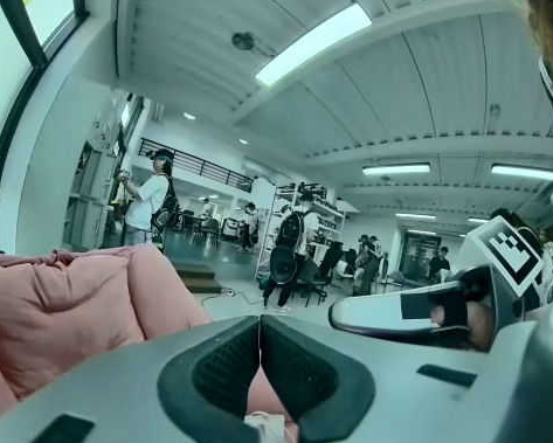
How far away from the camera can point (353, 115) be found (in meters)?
2.361

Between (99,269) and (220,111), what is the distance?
3135 millimetres

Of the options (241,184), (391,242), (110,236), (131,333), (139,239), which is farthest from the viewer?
(241,184)

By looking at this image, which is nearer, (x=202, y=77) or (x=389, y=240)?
(x=202, y=77)

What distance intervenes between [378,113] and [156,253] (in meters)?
2.984

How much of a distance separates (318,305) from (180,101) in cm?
404.5

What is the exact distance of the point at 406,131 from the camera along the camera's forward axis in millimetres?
2324

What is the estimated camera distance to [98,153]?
1.090 m

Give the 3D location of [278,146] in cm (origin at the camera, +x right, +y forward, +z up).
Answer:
(6.6, 360.8, 157.4)

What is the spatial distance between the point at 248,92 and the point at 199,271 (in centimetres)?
279.7

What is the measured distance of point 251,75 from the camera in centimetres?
195.4

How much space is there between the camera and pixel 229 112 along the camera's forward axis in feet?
9.049

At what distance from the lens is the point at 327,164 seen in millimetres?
3743

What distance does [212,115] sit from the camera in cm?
260.8

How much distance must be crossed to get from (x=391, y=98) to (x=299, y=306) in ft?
10.492

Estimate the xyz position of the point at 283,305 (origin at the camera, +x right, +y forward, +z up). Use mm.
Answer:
(112, 2328, -1168)

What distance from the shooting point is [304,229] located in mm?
2262

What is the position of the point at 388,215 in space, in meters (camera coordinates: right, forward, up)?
(3.107, 4.580, 0.180)

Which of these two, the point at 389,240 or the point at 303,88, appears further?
the point at 389,240

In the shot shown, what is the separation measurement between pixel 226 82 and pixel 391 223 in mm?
4922

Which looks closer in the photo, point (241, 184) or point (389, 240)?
point (389, 240)

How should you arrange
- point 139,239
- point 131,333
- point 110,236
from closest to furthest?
point 131,333, point 139,239, point 110,236

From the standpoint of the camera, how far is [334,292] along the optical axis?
12.689 ft
